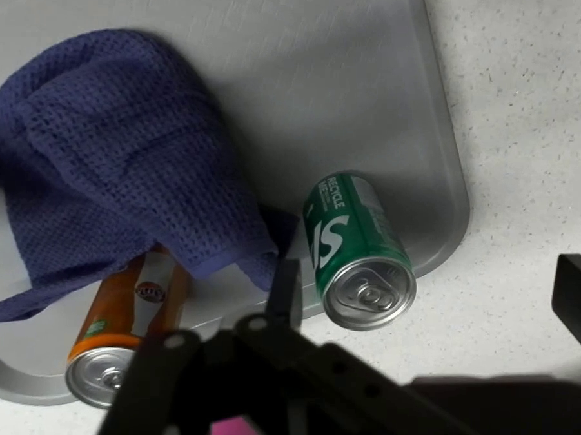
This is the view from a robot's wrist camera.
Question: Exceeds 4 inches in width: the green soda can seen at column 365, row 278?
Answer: No.

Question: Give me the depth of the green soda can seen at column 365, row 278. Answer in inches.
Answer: 10.2

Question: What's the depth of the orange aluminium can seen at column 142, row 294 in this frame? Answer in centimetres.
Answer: 29.8

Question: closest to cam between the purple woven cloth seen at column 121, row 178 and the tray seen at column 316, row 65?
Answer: purple woven cloth

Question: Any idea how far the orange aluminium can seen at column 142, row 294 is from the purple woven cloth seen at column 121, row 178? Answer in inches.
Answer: 3.5

